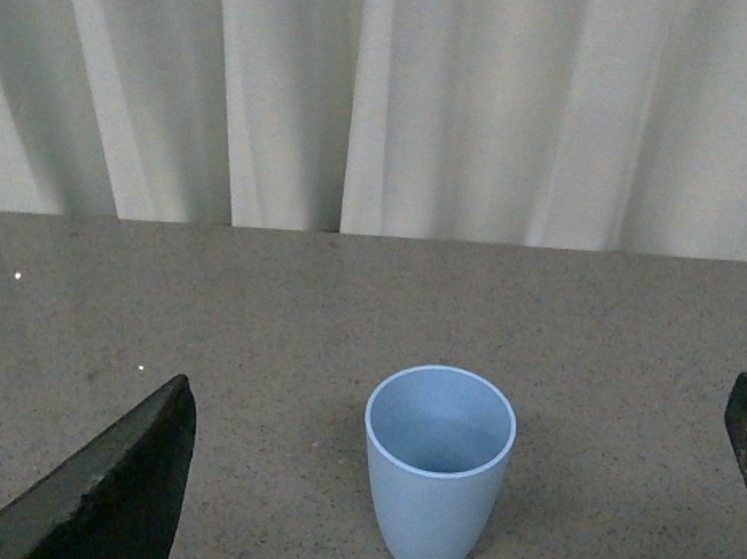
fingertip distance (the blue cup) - 0.29 m
